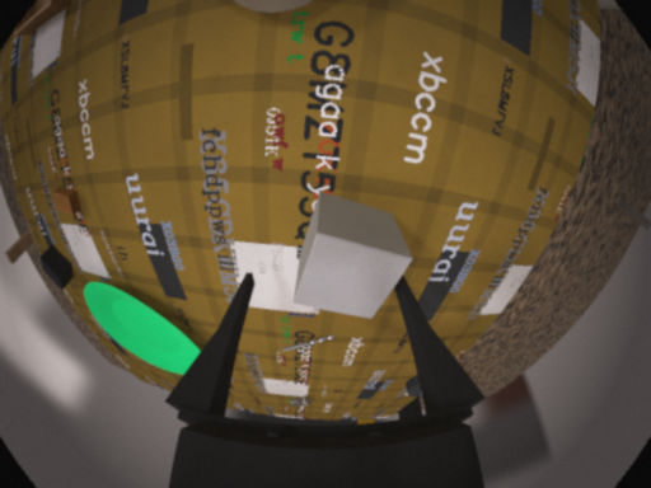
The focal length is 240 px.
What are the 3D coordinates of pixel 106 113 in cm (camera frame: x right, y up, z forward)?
(-17.2, 10.2, 10.5)

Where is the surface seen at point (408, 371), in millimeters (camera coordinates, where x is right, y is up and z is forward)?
(129, -198, 312)

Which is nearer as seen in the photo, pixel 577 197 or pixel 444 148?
pixel 444 148

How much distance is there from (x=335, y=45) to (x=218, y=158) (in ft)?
0.331

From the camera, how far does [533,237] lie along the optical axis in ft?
0.552

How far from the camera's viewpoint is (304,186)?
0.149 meters

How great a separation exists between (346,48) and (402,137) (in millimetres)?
64

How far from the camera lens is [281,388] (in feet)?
1.150

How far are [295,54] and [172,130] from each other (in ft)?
0.309

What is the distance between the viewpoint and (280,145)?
0.437ft

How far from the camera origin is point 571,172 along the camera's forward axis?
0.126 meters

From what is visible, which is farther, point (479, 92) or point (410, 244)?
point (410, 244)

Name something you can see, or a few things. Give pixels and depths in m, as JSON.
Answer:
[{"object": "block", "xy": [350, 258], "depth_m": 0.116}, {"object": "plate", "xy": [140, 328], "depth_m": 0.262}]

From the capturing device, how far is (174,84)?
4.11 inches

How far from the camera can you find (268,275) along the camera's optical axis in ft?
0.636

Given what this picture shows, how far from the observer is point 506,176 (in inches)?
5.41

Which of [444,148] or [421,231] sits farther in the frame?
[421,231]

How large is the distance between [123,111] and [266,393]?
1.528 ft
